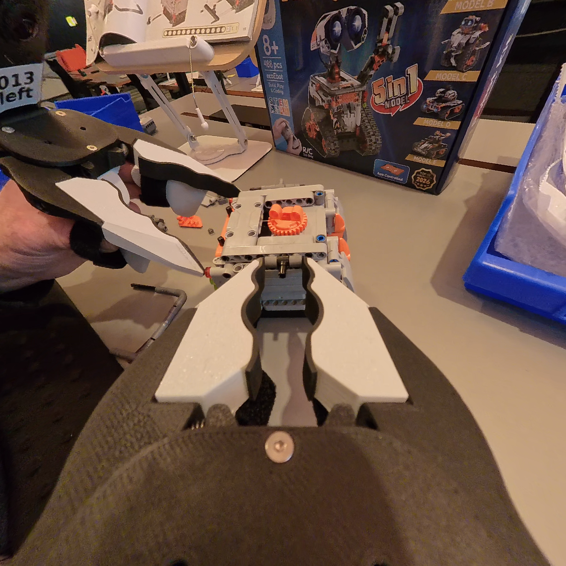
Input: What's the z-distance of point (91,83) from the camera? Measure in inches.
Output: Roughly 138.9 in from the viewpoint.
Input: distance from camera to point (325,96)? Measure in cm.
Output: It's 33.9 cm away.
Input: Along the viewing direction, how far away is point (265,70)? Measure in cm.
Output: It's roughly 37.9 cm from the lens.
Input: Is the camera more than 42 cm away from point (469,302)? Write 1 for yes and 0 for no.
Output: 0
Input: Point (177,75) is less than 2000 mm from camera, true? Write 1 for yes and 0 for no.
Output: 1
